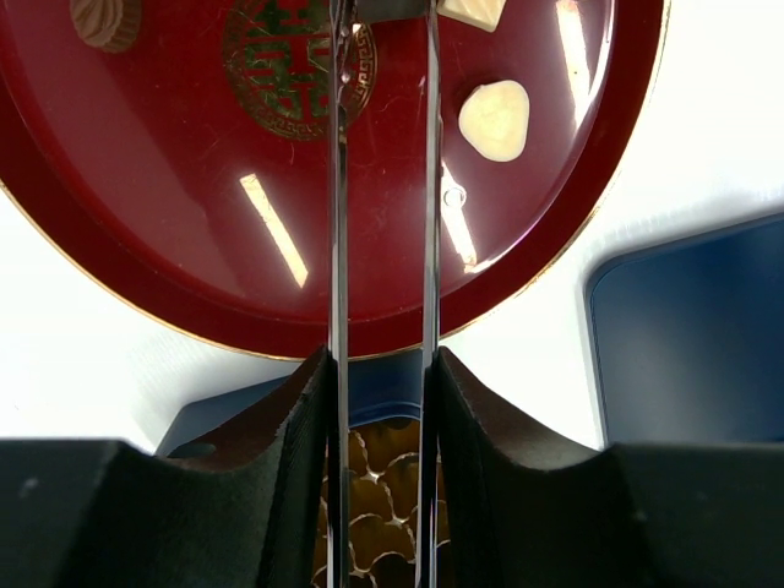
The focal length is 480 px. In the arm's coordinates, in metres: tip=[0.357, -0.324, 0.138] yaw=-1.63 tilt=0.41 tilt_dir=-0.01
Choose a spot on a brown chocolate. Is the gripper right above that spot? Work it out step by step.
Brown chocolate: at (104, 23)
Spot straight below the gripper: (388, 232)
Offset right in the picture ≈ -0.118 m
Offset up in the picture ≈ 0.095 m
Picture right, in the arm's axes = (cos(yaw), sin(yaw)) = (cos(-1.63), sin(-1.63)) = (-0.059, -0.998)
Picture up, in the arm's axes = (-sin(yaw), cos(yaw)) = (0.998, -0.059)
Move = offset right * picture right + offset up * picture up = -0.118 * (-0.059, -0.998) + 0.095 * (0.998, -0.059) = (0.102, 0.112) m
Goal = tip + move = (0.357, -0.324) + (0.102, 0.112) = (0.459, -0.212) m
Length of the move = sqrt(0.102^2 + 0.112^2) = 0.151 m
Lined up (within 0.02 m)? 0.151 >= 0.02, so no
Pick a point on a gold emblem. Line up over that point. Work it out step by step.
Gold emblem: at (276, 39)
Spot straight below the gripper: (388, 232)
Offset right in the picture ≈ -0.049 m
Offset up in the picture ≈ 0.090 m
Picture right, in the arm's axes = (cos(yaw), sin(yaw)) = (cos(-1.63), sin(-1.63)) = (-0.059, -0.998)
Picture up, in the arm's axes = (-sin(yaw), cos(yaw)) = (0.998, -0.059)
Move = offset right * picture right + offset up * picture up = -0.049 * (-0.059, -0.998) + 0.090 * (0.998, -0.059) = (0.093, 0.044) m
Goal = tip + move = (0.357, -0.324) + (0.093, 0.044) = (0.450, -0.280) m
Length of the move = sqrt(0.093^2 + 0.044^2) = 0.103 m
Lined up before moving (within 0.02 m)? 0.103 >= 0.02, so no
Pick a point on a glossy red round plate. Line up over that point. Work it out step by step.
Glossy red round plate: at (167, 158)
Spot straight below the gripper: (388, 232)
Offset right in the picture ≈ -0.110 m
Offset up in the picture ≈ 0.038 m
Picture right, in the arm's axes = (cos(yaw), sin(yaw)) = (cos(-1.63), sin(-1.63)) = (-0.059, -0.998)
Picture up, in the arm's axes = (-sin(yaw), cos(yaw)) = (0.998, -0.059)
Move = offset right * picture right + offset up * picture up = -0.110 * (-0.059, -0.998) + 0.038 * (0.998, -0.059) = (0.044, 0.108) m
Goal = tip + move = (0.357, -0.324) + (0.044, 0.108) = (0.401, -0.216) m
Length of the move = sqrt(0.044^2 + 0.108^2) = 0.117 m
Lined up before moving (within 0.02 m)? 0.117 >= 0.02, so no
